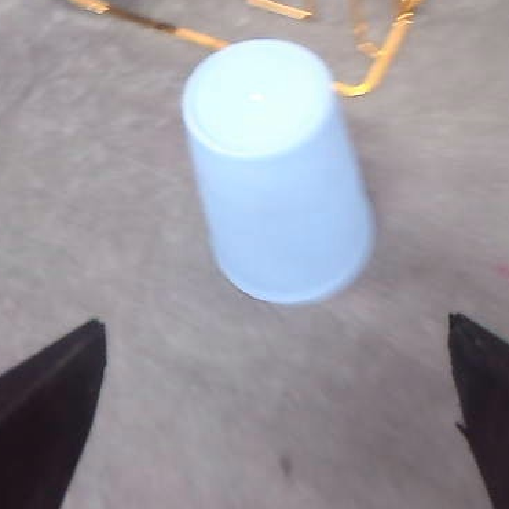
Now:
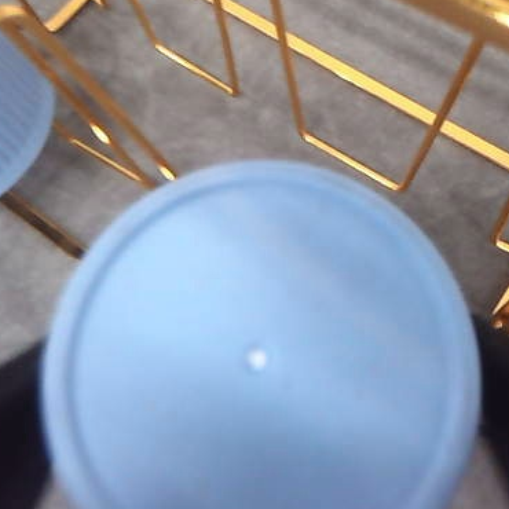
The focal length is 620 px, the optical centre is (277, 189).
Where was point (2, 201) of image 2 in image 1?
[109, 11]
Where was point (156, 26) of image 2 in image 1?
out of view
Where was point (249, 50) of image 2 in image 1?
out of view
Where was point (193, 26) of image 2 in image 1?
out of view
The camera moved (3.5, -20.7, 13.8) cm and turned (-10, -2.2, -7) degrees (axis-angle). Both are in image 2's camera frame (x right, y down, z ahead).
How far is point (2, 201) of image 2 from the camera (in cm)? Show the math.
Same point in image 1: (109, 11)
Lens distortion: small
With the camera's turn undone = (109, 11) rotated by (10, 2.2, 7) degrees = (154, -131)
Parallax in y = -131 - 201 = -332 px
Pixels from centre = -131 - 189 = -320 px
Depth = (focal length · move down - pixels from centre · move ahead) / parallax = (620 · (-20.7) - (-320) · 13.8) / (-332) = (-12834 - (-4416)) / (-332) = -8418 / (-332) = 25.4 cm
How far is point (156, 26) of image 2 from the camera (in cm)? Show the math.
Same point in image 1: out of view, so can't triangulate
Depth ≈ 27.9 cm
